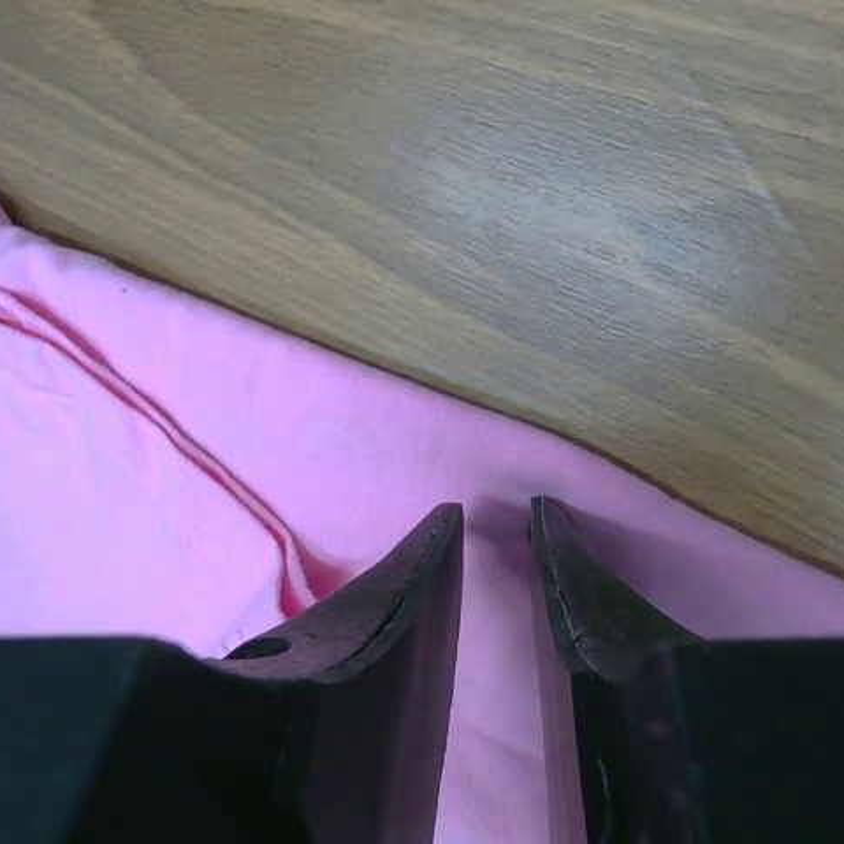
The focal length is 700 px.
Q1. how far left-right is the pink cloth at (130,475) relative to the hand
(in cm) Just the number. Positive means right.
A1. -11.0

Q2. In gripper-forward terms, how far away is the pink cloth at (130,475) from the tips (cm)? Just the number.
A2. 4.0

